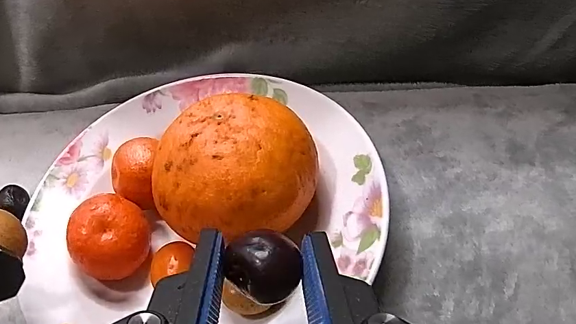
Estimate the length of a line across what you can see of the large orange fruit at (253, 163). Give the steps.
Real span ≈ 6.7 cm
Opposite edges: (153, 174), (317, 156)
Apparent span = √((317 - 153)² + (174 - 156)²) = 165 px
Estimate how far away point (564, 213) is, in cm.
16.2
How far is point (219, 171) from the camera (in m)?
0.15
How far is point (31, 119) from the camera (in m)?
0.31
